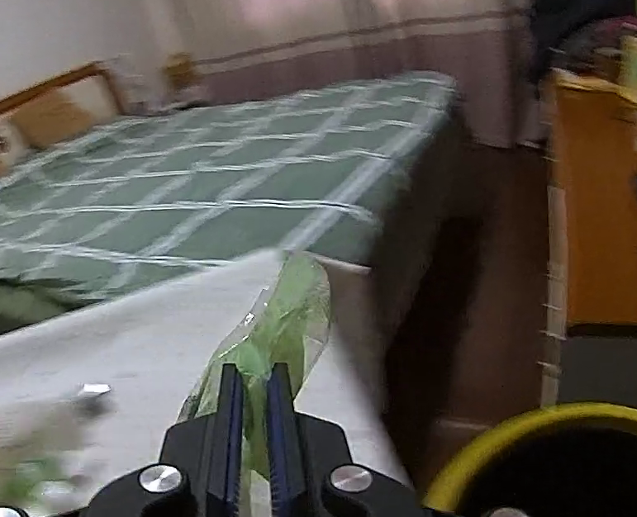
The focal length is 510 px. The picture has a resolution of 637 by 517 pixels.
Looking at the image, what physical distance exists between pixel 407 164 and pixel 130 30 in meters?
2.710

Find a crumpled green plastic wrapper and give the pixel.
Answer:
(282, 323)

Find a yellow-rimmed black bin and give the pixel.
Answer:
(596, 509)

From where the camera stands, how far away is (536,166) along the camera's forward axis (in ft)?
8.464

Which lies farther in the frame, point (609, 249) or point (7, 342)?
point (609, 249)

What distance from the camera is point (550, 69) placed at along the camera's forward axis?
6.082 ft

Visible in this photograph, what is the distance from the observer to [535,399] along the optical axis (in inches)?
53.40

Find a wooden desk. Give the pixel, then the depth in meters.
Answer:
[612,228], 0.790 meters

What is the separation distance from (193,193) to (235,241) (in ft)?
1.405

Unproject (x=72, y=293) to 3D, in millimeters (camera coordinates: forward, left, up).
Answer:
(1057, 556, -81)

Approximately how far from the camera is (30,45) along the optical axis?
2.458 metres

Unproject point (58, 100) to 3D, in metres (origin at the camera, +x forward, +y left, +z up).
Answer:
(2.512, 1.455, 0.909)

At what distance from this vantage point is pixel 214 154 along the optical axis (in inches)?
70.02

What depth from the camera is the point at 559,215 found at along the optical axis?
90.3 cm

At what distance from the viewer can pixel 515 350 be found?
5.062ft

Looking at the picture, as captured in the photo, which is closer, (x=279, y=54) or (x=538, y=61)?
(x=538, y=61)

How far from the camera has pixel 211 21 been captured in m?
3.173

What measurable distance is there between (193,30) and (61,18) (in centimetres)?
95.7

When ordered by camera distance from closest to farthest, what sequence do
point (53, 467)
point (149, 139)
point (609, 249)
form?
1. point (53, 467)
2. point (609, 249)
3. point (149, 139)

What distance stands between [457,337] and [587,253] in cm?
96.4
